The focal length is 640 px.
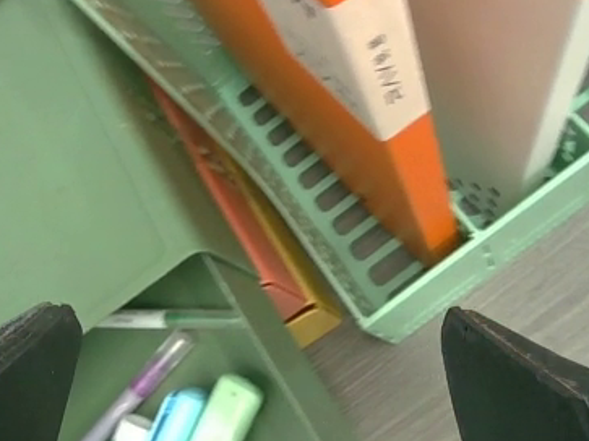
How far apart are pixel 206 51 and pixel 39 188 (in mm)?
232

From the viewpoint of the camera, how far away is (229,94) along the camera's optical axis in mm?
536

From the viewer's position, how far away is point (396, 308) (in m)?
0.369

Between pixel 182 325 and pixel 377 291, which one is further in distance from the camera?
pixel 377 291

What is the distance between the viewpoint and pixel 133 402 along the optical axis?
0.321 metres

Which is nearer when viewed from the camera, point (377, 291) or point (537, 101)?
point (537, 101)

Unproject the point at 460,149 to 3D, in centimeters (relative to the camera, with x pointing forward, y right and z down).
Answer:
(40.5, 10.4, -4.4)

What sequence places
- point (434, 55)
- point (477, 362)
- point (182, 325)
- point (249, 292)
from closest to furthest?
1. point (477, 362)
2. point (249, 292)
3. point (182, 325)
4. point (434, 55)

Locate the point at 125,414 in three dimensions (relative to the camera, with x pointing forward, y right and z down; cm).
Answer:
(32.1, -8.7, 10.0)

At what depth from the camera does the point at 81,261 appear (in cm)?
27.9

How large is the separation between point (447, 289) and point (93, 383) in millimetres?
215

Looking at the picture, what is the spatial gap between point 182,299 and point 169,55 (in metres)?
0.185

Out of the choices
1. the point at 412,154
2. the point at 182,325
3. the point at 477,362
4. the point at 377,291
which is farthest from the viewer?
the point at 377,291

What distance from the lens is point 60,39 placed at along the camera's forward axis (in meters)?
0.318

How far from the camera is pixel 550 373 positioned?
100mm

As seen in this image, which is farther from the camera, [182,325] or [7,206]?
[182,325]

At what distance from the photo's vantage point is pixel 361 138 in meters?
0.269

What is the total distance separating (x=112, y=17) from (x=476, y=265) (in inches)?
9.86

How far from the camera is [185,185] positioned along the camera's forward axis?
0.300m

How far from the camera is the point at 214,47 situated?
1.620 feet

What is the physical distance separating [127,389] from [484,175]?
0.246 meters

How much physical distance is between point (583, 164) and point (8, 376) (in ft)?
1.041

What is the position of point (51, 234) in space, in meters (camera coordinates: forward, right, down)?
(0.290, -0.112, 0.006)
